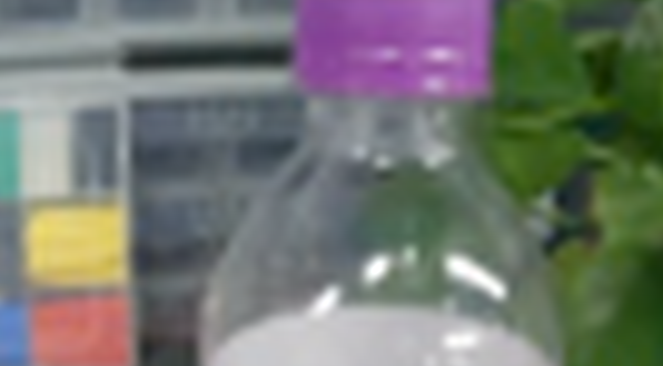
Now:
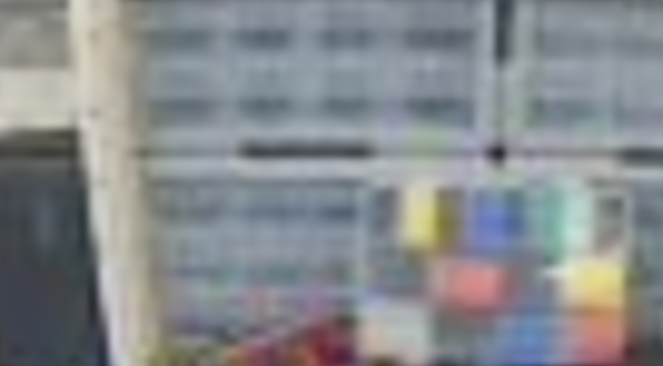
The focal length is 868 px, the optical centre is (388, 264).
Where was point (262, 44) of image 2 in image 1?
out of view
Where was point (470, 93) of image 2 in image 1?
out of view
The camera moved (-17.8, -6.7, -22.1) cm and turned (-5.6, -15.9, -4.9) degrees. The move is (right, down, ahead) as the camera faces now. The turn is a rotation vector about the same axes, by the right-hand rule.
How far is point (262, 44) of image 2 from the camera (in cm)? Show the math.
Same point in image 1: out of view, so can't triangulate
Estimated depth ≈ 60.7 cm
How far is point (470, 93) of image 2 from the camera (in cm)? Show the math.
Same point in image 1: out of view, so can't triangulate
Estimated depth ≈ 61.8 cm
